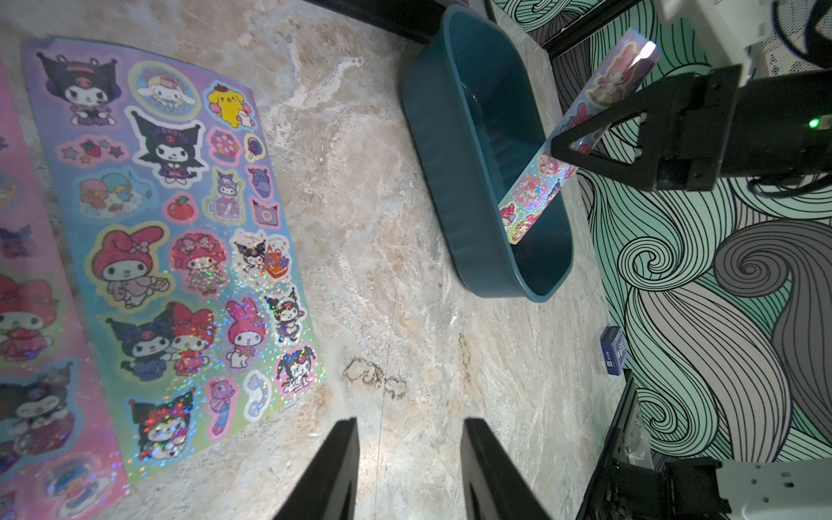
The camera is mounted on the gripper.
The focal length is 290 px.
Question: Does aligning the hand with the storage box at [443, 154] involve moving right? Write 1 for yes and 0 for no.
Answer: 1

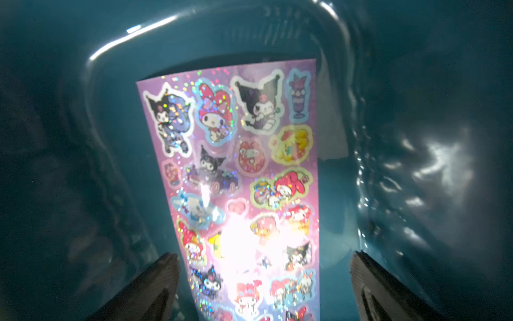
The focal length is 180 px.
Question: Does aligning the hand with the sticker sheet at [235, 138] involve moving right? Write 1 for yes and 0 for no.
Answer: 0

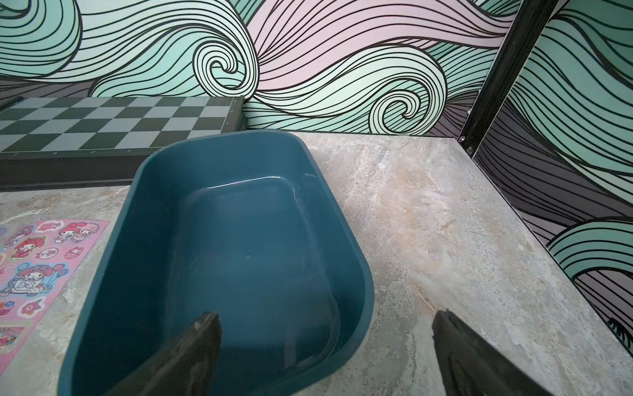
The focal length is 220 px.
Question: Does aligning the hand with the storage box at [154, 205] involve moving right? Write 1 for yes and 0 for no.
Answer: 0

